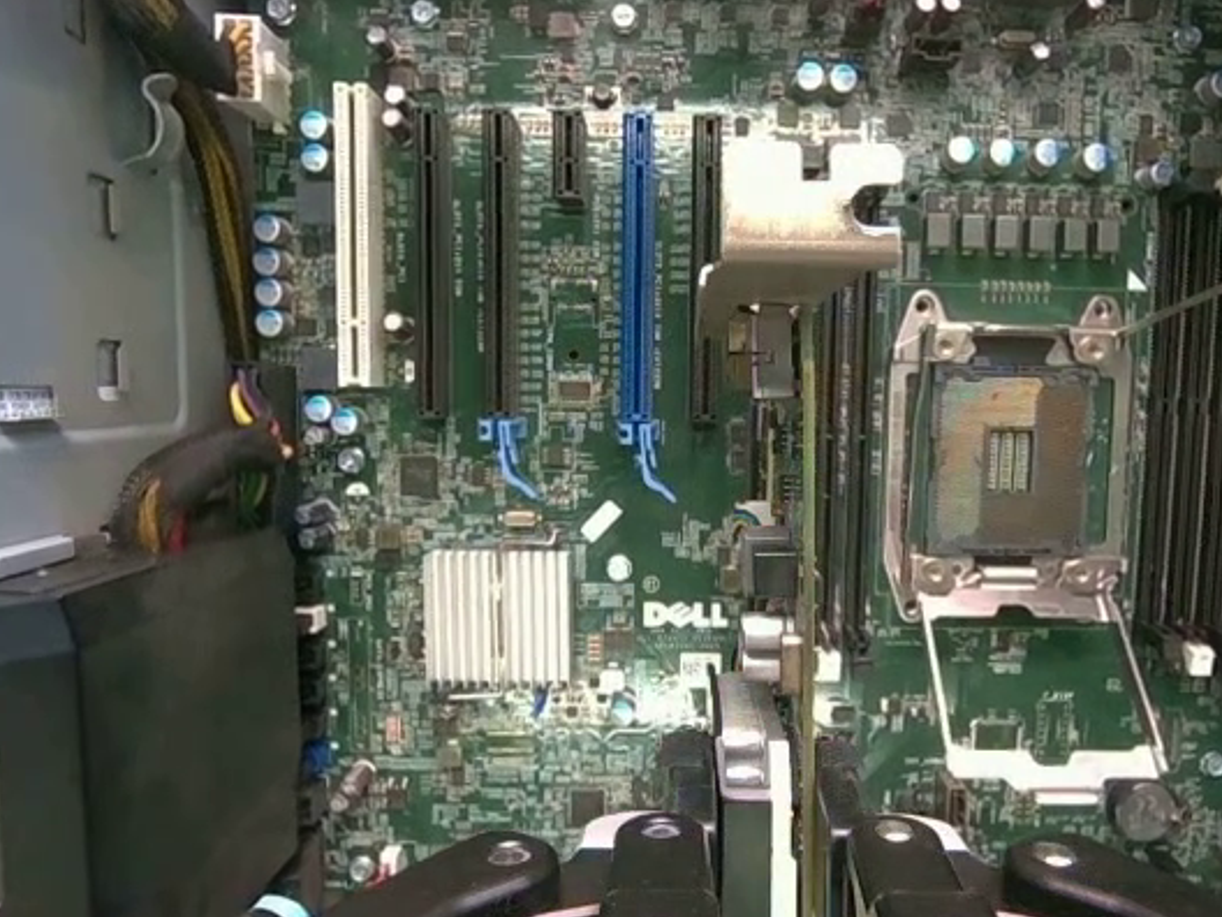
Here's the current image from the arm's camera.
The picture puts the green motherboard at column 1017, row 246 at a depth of 28cm.
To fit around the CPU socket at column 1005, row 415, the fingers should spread 8cm.
